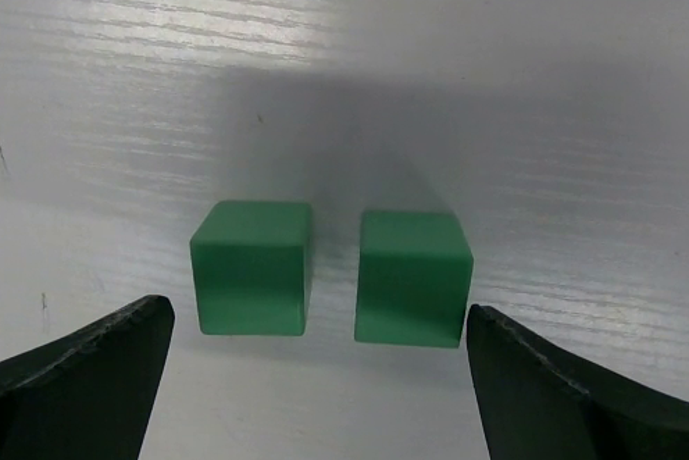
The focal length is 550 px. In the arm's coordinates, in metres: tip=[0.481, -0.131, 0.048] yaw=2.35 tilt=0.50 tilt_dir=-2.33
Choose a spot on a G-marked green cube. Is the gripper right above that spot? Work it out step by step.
G-marked green cube: at (249, 249)
Going straight down, the gripper lands at: (318, 284)
Error right in the picture ≈ -0.016 m
Error up in the picture ≈ 0.019 m
Picture right, in the arm's axes = (cos(yaw), sin(yaw)) = (cos(2.35), sin(2.35)) = (-0.703, 0.711)
Picture up, in the arm's axes = (-sin(yaw), cos(yaw)) = (-0.711, -0.703)
Move = error right × picture right + error up × picture up = -0.016 × (-0.703, 0.711) + 0.019 × (-0.711, -0.703) = (-0.002, -0.025) m
New position = tip + move = (0.481, -0.131) + (-0.002, -0.025) = (0.479, -0.156) m
Distance to move = √((-0.002)² + (-0.025)²) = 0.025 m
Lined up (within 0.02 m)? 0.025 ≥ 0.02, so no
